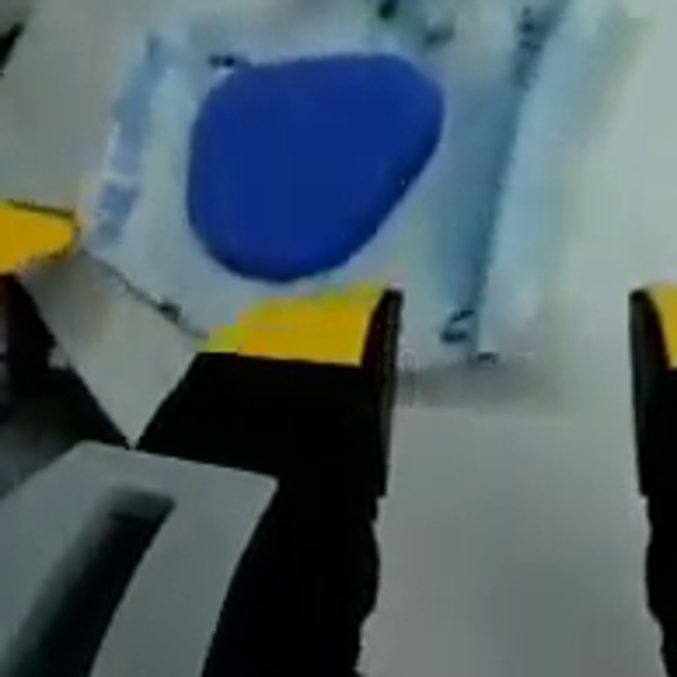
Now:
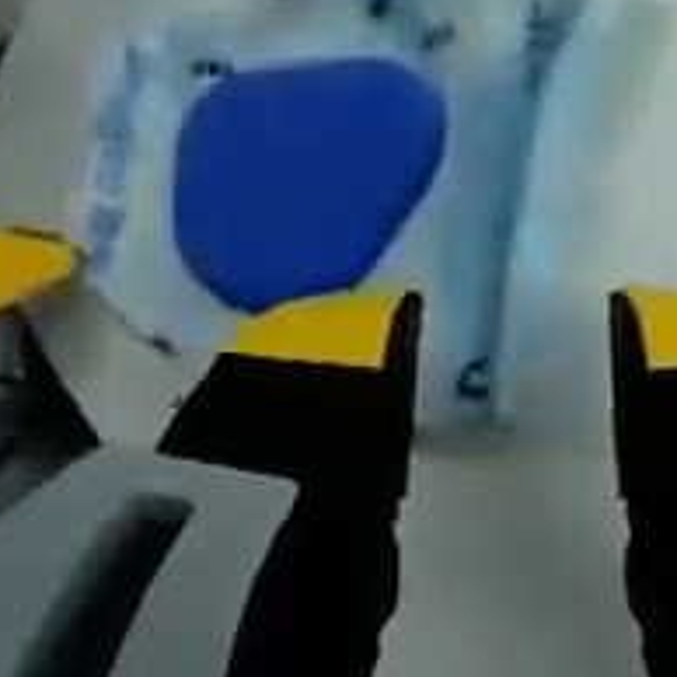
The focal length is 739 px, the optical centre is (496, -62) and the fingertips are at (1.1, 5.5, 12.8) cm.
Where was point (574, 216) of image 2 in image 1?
[555, 199]
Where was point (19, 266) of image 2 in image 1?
[20, 238]
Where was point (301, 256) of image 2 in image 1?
[305, 231]
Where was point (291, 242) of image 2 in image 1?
[296, 217]
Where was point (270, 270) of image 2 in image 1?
[276, 243]
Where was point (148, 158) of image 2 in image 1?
[164, 141]
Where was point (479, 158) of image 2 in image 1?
[471, 145]
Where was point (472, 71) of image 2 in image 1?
[467, 67]
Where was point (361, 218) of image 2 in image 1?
[362, 196]
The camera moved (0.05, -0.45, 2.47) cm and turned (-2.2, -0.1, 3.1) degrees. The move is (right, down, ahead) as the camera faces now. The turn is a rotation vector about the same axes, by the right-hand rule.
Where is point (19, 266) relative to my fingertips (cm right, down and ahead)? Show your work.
Same point in image 1: (20, 238)
Lens distortion: too large to triangulate
Depth by eye: about 20.0 cm
Right of the camera: about -16.7 cm
Down from the camera: about 11.5 cm
From the fingertips = (right, down, depth) - fingertips = (-16.7, 11.5, 20.0) - (1.1, 5.5, 12.8) = (-17.8, 6.0, 7.2) cm
Between the fingers? no
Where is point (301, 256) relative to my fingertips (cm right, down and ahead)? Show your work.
Same point in image 1: (305, 231)
Lens distortion: too large to triangulate
Depth by eye: about 16.8 cm
Right of the camera: about -4.9 cm
Down from the camera: about 7.9 cm
From the fingertips = (right, down, depth) - fingertips = (-4.9, 7.9, 16.8) - (1.1, 5.5, 12.8) = (-6.0, 2.4, 4.0) cm
Between the fingers? no
